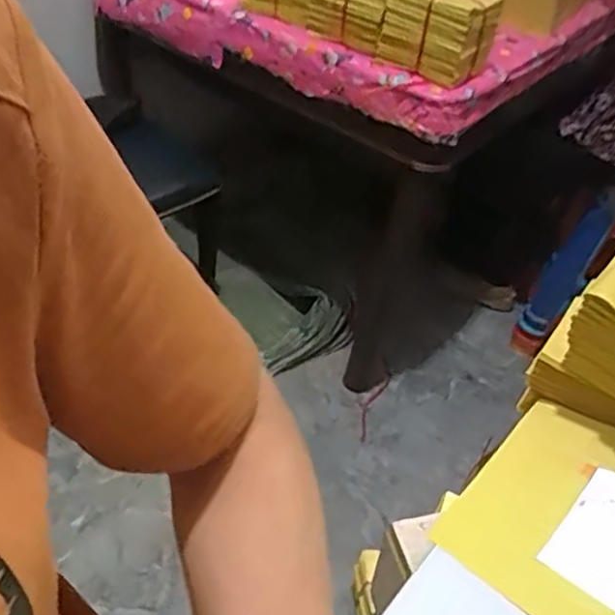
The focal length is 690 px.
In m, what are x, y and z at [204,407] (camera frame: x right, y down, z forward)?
(-0.041, 0.040, 0.270)

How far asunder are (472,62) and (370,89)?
0.623 ft

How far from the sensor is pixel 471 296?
6.754 ft

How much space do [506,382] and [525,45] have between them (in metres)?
0.878

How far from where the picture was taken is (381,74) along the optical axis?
1.290 metres

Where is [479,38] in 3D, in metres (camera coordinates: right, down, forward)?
(0.298, -0.473, 1.265)

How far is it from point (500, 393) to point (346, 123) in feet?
2.850

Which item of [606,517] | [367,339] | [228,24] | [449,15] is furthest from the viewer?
[367,339]

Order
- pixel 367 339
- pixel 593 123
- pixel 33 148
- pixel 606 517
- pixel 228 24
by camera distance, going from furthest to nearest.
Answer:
pixel 367 339, pixel 593 123, pixel 228 24, pixel 606 517, pixel 33 148

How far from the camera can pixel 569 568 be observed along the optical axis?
0.487 metres

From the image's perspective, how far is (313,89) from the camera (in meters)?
1.407

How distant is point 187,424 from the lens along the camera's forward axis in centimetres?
26.5

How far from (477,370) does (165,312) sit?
5.986ft

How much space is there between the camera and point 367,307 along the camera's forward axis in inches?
81.64

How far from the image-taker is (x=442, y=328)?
6.767ft

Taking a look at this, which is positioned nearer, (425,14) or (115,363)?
(115,363)

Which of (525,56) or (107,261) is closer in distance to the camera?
(107,261)

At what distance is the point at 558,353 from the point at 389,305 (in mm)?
1509

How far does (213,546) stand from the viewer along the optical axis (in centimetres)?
28.4

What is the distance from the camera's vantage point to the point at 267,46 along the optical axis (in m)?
1.440

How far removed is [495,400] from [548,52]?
0.845 metres

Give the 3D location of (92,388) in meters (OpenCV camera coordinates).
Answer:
(-0.074, 0.028, 0.233)

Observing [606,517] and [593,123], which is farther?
[593,123]
